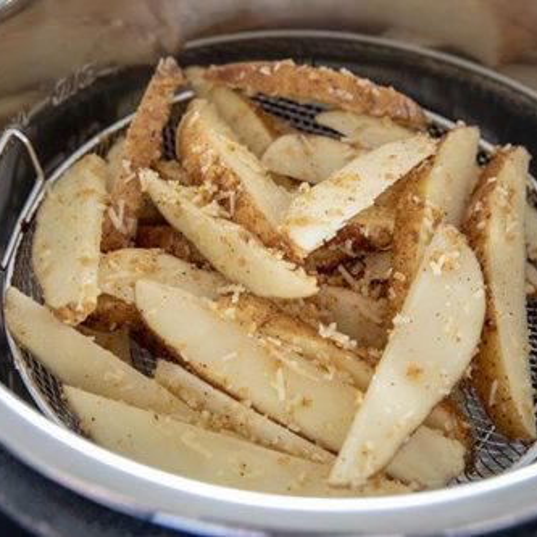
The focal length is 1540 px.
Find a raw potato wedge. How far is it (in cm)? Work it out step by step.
Pixel: (203, 450)
Edge pixels: (68, 402), (407, 489)
Apparent size = √((407 − 68)² + (489 − 402)²) = 350 px
Real size ≈ 9.6 cm
Depth = focal length × real size / apparent size = 1540 × 9.6 / 350 = 42.2 cm
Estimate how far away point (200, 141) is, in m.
0.49
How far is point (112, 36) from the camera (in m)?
0.55
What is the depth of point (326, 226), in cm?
45.6
